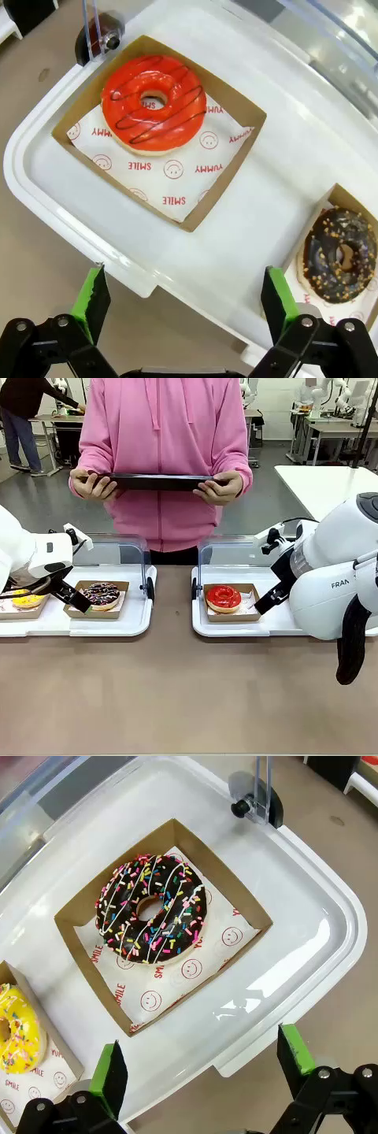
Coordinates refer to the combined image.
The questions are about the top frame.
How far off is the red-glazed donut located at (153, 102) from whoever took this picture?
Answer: 9.7 inches.
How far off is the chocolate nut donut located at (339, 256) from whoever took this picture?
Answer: 9.6 inches.
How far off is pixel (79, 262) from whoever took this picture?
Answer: 9.1 inches.
